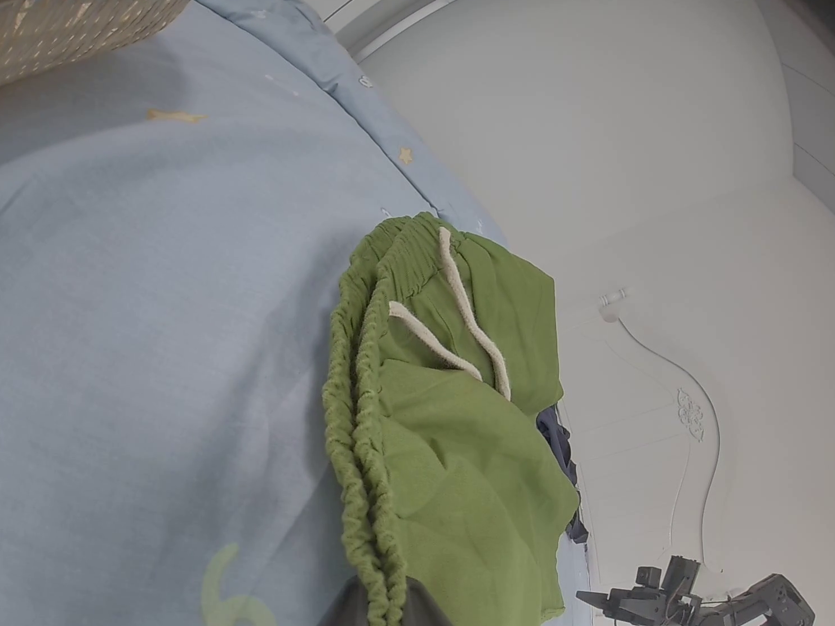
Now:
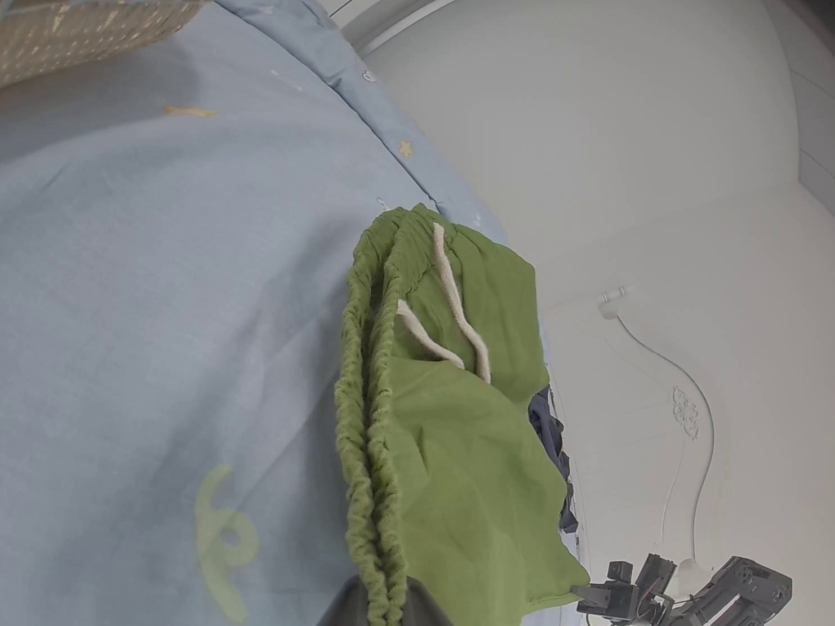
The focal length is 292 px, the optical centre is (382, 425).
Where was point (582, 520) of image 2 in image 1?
[591, 528]
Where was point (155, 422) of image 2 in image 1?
[144, 508]
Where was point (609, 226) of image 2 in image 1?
[606, 228]
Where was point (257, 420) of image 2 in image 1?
[265, 487]
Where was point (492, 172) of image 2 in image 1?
[488, 177]
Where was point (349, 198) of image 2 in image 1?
[353, 209]
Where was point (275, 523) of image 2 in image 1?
[293, 603]
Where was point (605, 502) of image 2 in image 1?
[613, 508]
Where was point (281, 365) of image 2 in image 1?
[289, 415]
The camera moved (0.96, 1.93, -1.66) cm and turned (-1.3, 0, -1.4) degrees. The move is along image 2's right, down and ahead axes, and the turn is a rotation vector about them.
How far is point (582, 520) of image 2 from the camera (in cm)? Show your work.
Match in image 1: (591, 528)
Lens distortion: too large to triangulate
Depth ≈ 97.9 cm
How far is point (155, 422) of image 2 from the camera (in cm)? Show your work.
Match in image 1: (144, 508)
Lens distortion: too large to triangulate
Depth ≈ 7.7 cm
